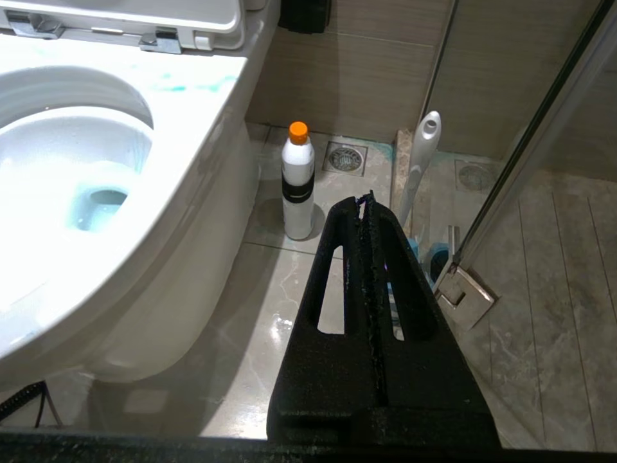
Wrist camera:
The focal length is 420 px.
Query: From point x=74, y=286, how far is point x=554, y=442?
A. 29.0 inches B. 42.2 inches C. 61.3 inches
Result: A
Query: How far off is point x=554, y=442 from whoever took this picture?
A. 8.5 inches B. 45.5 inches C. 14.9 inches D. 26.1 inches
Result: D
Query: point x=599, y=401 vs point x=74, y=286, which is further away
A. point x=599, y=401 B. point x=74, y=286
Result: A
